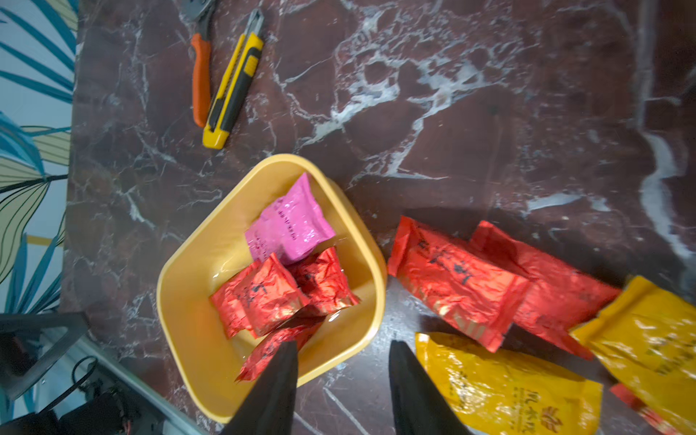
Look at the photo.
the red tea bag at (472, 292) grasp width	5.2cm.
sensor-to-red tea bag at (472, 292) distance	17.7cm.
the pink sachet at (291, 227) depth	21.0cm.
3D dist the pink sachet at (291, 227) to the red tea bag at (472, 292)	14.8cm.
